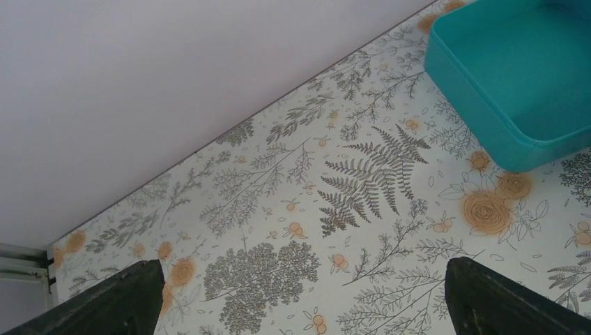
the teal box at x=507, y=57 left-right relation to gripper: right
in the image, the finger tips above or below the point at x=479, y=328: above
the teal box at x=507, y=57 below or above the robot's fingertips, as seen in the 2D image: above
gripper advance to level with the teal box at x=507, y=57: 12.2 in
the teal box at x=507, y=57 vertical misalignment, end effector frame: 1.5 in up
